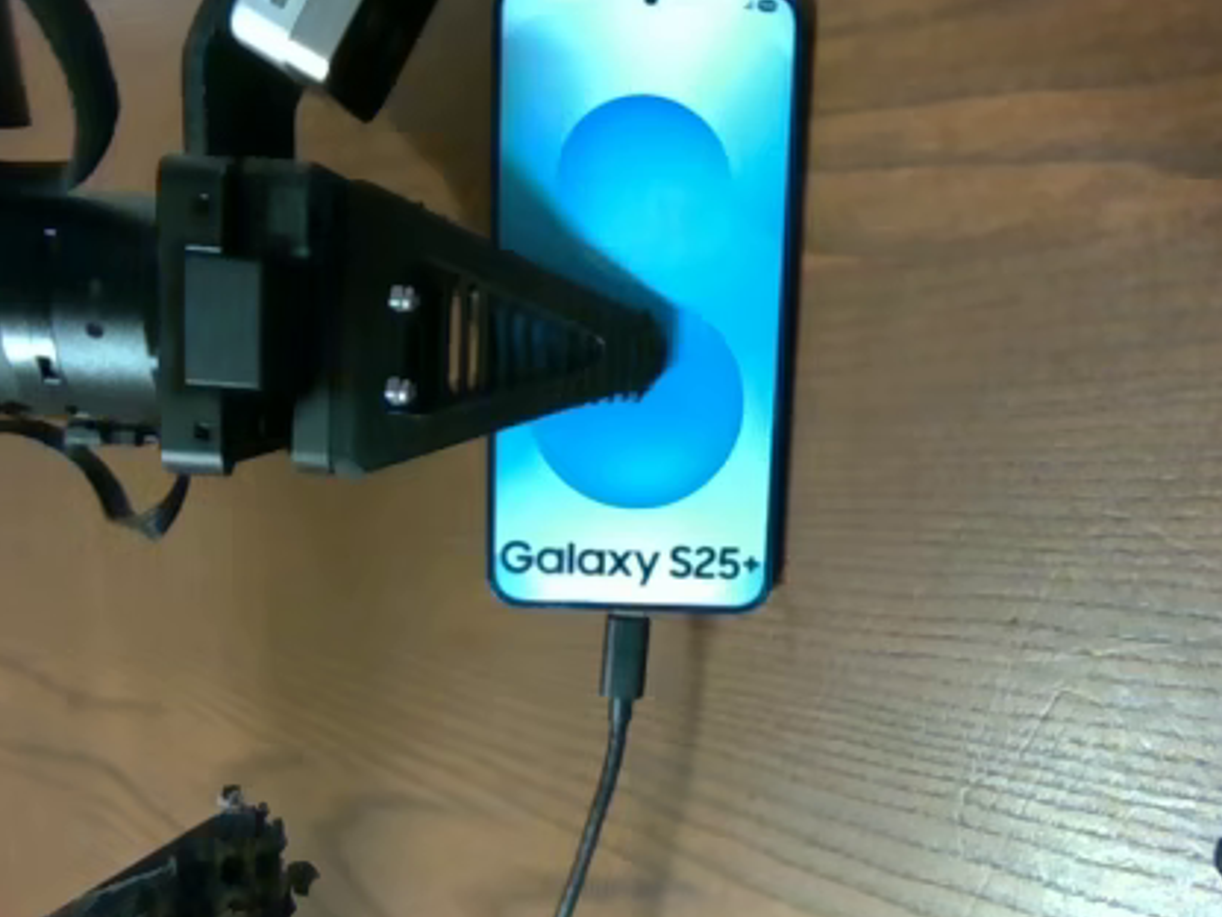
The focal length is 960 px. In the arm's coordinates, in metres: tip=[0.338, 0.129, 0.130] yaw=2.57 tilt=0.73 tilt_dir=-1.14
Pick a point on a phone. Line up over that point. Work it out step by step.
Phone: at (650, 77)
Spot straight below the gripper: (1111, 648)
Offset right in the image ~ -0.112 m
Offset up in the image ~ 0.139 m
Image right, in the arm's axes = (cos(yaw), sin(yaw)) = (cos(2.57), sin(2.57)) = (-0.841, 0.541)
Image up, in the arm's axes = (-sin(yaw), cos(yaw)) = (-0.541, -0.841)
Move = offset right * image right + offset up * image up = -0.112 * (-0.841, 0.541) + 0.139 * (-0.541, -0.841) = (0.019, -0.177) m
Target = tip + move = (0.338, 0.129) + (0.019, -0.177) = (0.357, -0.048) m
Length of the move = sqrt(0.019**2 + (-0.177)**2) = 0.178 m
Lined up already (within 0.02 m)? 0.178 >= 0.02, so no
